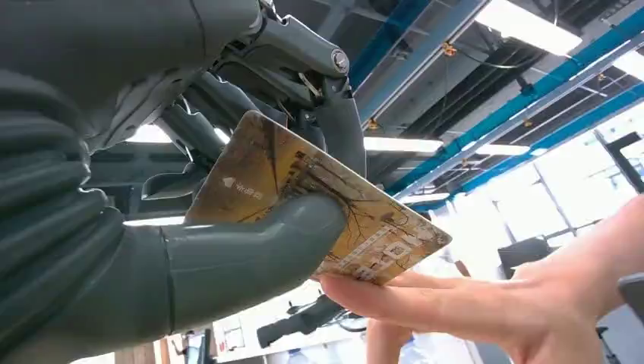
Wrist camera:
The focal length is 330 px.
Can you see whether the surface at (x=437, y=46) or the surface at (x=137, y=183) is farther from the camera? Reply in plain English.
Answer: My answer is the surface at (x=137, y=183).
Is it more than 4.6 metres from the camera to the surface at (x=165, y=169)?
Answer: no
Please determine how far apart the surface at (x=137, y=183) and the surface at (x=165, y=169) are. Reply in plain English.
Answer: About 0.3 metres, straight-line.
